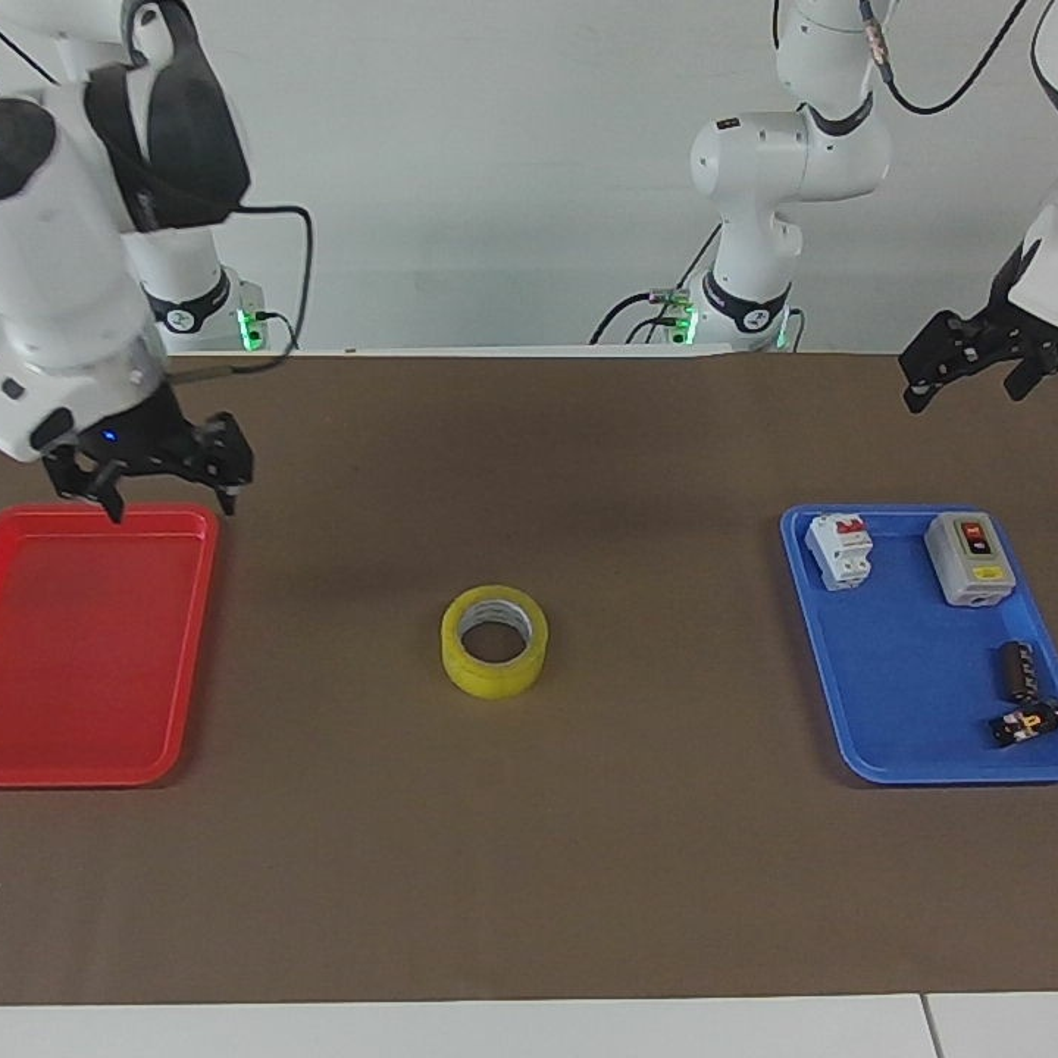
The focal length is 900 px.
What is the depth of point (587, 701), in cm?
94.7
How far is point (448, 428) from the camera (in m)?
1.17
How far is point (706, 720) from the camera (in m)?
0.94
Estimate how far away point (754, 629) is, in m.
1.00
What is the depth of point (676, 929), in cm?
81.9
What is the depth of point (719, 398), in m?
1.21
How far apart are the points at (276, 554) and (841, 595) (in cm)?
64.7
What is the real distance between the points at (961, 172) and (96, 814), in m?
1.87
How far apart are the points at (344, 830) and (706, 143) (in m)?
0.91
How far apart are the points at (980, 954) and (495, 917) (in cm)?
43.7
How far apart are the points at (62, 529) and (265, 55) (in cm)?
93.5
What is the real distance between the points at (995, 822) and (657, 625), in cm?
37.4
